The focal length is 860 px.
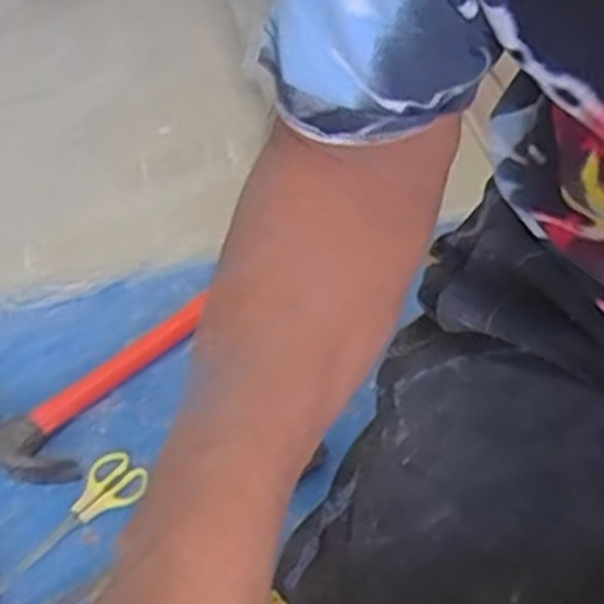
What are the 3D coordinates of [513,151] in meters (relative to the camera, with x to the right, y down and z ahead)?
(0.122, -0.087, 0.502)

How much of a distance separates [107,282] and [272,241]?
60.3cm

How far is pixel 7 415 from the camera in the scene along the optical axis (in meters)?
0.786

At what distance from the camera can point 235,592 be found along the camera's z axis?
0.957 ft

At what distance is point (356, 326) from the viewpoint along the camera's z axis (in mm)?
347

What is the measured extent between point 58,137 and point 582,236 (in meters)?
0.802

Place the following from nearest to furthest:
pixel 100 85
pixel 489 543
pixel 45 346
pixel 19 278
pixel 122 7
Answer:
pixel 489 543, pixel 45 346, pixel 19 278, pixel 100 85, pixel 122 7

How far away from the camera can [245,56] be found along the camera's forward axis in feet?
3.652

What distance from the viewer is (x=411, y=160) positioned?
371mm

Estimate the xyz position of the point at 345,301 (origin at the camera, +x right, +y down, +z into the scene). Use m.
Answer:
(0.017, 0.000, 0.344)

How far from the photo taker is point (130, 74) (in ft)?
3.916

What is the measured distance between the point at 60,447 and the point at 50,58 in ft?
2.336

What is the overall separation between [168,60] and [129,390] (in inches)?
22.77

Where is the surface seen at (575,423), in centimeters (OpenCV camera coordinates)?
(13.4, 5.9, 43.1)

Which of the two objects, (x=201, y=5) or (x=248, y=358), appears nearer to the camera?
(x=248, y=358)

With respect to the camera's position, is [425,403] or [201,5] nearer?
[425,403]

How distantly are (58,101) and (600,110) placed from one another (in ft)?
3.258

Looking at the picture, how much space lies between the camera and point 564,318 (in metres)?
0.462

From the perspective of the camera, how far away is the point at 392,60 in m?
0.298

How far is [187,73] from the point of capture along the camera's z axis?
115.8cm

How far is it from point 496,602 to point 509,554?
24 mm

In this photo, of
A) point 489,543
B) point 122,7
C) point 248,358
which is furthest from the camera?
point 122,7

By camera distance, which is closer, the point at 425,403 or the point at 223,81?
the point at 425,403
